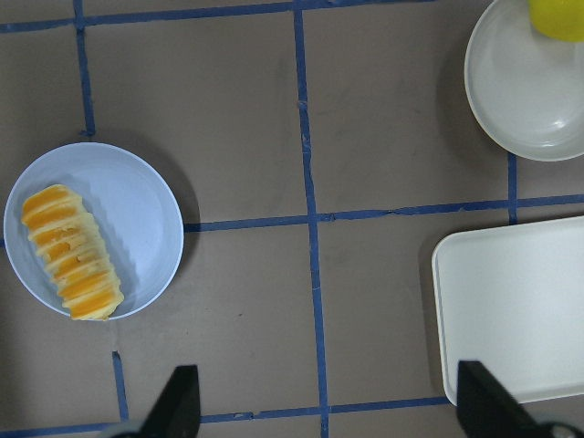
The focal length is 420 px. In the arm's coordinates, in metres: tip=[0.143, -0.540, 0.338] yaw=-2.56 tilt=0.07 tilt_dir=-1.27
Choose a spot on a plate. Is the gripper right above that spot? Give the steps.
Plate: pixel (132, 204)
Going straight down, the gripper lands at: (299, 253)
Gap right in the picture ≈ -0.193 m
Gap up in the picture ≈ 0.061 m
Picture right, in the arm's axes = (cos(yaw), sin(yaw)) = (cos(-2.56), sin(-2.56)) = (-0.836, -0.549)
Picture up, in the arm's axes = (-sin(yaw), cos(yaw)) = (0.549, -0.836)
Move = gap right × picture right + gap up × picture up = -0.193 × (-0.836, -0.549) + 0.061 × (0.549, -0.836) = (0.195, 0.055) m
Goal = tip + move = (0.143, -0.540) + (0.195, 0.055) = (0.338, -0.485) m
Distance to move = √(0.195² + 0.055²) = 0.203 m
Lined up (within 0.02 m)? 0.203 ≥ 0.02, so no
